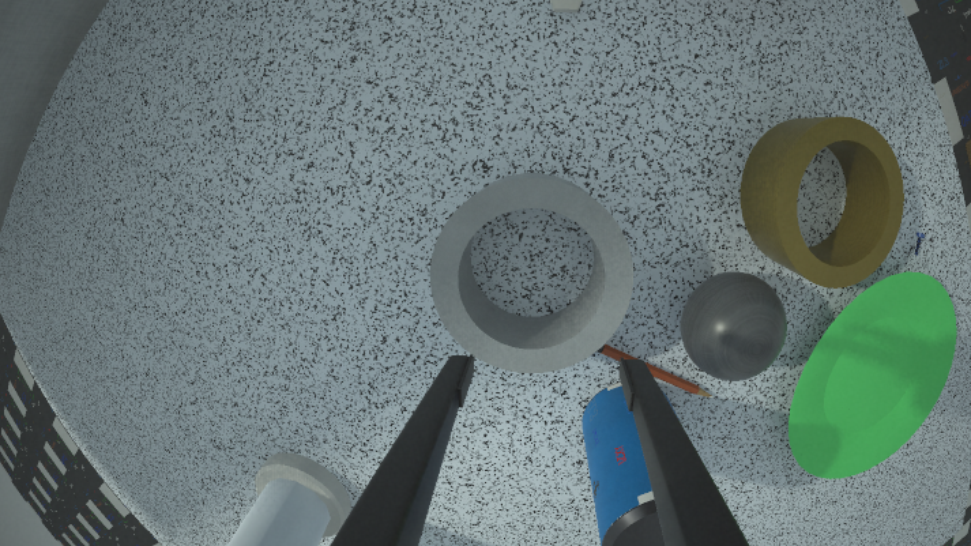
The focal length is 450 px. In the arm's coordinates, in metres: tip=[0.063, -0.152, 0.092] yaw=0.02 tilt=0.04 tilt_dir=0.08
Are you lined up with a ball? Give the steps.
Ball: at (733, 326)
Where the gripper would land: (540, 253)
Offset right in the picture ≈ 0.103 m
Offset up in the picture ≈ -0.023 m
Picture right, in the arm's axes = (cos(yaw), sin(yaw)) = (cos(0.02), sin(0.02)) = (1.000, 0.020)
Picture up, in the arm's axes = (-sin(yaw), cos(yaw)) = (-0.020, 1.000)
Move = offset right × picture right + offset up × picture up = 0.103 × (1.000, 0.020) + (-0.023) × (-0.020, 1.000) = (0.103, -0.021) m
Goal = tip + move = (0.063, -0.152) + (0.103, -0.021) = (0.166, -0.173) m
Distance to move = √(0.103² + (-0.021)²) = 0.105 m
Lined up (within 0.02 m)? 0.105 ≥ 0.02, so no
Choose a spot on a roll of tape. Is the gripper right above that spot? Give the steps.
Roll of tape: at (523, 332)
Where the gripper would land: (540, 253)
Offset right in the picture ≈ -0.010 m
Offset up in the picture ≈ -0.042 m
Picture right, in the arm's axes = (cos(yaw), sin(yaw)) = (cos(0.02), sin(0.02)) = (1.000, 0.020)
Picture up, in the arm's axes = (-sin(yaw), cos(yaw)) = (-0.020, 1.000)
Move = offset right × picture right + offset up × picture up = -0.010 × (1.000, 0.020) + (-0.042) × (-0.020, 1.000) = (-0.009, -0.042) m
Goal = tip + move = (0.063, -0.152) + (-0.009, -0.042) = (0.054, -0.194) m
Distance to move = √((-0.009)² + (-0.042)²) = 0.043 m
Lined up (within 0.02 m)? 0.043 ≥ 0.02, so no
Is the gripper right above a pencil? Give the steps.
Pencil: at (657, 372)
Where the gripper would land: (540, 253)
Offset right in the picture ≈ 0.079 m
Offset up in the picture ≈ -0.080 m
Picture right, in the arm's axes = (cos(yaw), sin(yaw)) = (cos(0.02), sin(0.02)) = (1.000, 0.020)
Picture up, in the arm's axes = (-sin(yaw), cos(yaw)) = (-0.020, 1.000)
Move = offset right × picture right + offset up × picture up = 0.079 × (1.000, 0.020) + (-0.080) × (-0.020, 1.000) = (0.081, -0.078) m
Goal = tip + move = (0.063, -0.152) + (0.081, -0.078) = (0.144, -0.230) m
Distance to move = √(0.081² + (-0.078)²) = 0.112 m
Lined up (within 0.02 m)? 0.112 ≥ 0.02, so no
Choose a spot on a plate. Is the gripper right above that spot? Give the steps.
Plate: at (873, 376)
Where the gripper would land: (540, 253)
Offset right in the picture ≈ 0.286 m
Offset up in the picture ≈ -0.097 m
Picture right, in the arm's axes = (cos(yaw), sin(yaw)) = (cos(0.02), sin(0.02)) = (1.000, 0.020)
Picture up, in the arm's axes = (-sin(yaw), cos(yaw)) = (-0.020, 1.000)
Move = offset right × picture right + offset up × picture up = 0.286 × (1.000, 0.020) + (-0.097) × (-0.020, 1.000) = (0.288, -0.091) m
Goal = tip + move = (0.063, -0.152) + (0.288, -0.091) = (0.351, -0.243) m
Distance to move = √(0.288² + (-0.091)²) = 0.302 m
Lined up (within 0.02 m)? 0.302 ≥ 0.02, so no
